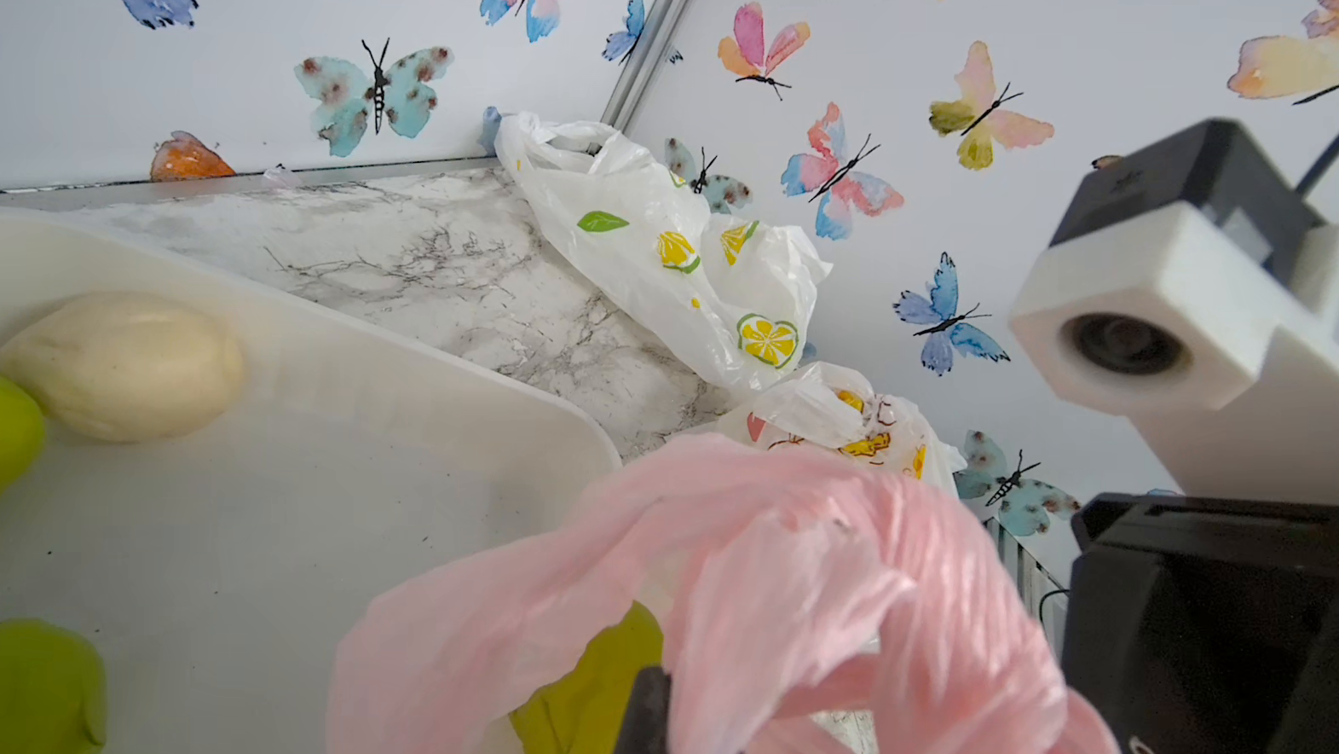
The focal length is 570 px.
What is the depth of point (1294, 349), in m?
0.08
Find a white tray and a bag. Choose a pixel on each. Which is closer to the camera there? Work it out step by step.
White tray: at (213, 551), depth ≈ 29.1 cm
Bag: at (707, 277), depth ≈ 60.3 cm
Compare the depths: 29.1 < 60.3
Answer: white tray
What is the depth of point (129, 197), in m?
0.39
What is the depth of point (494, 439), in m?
0.39
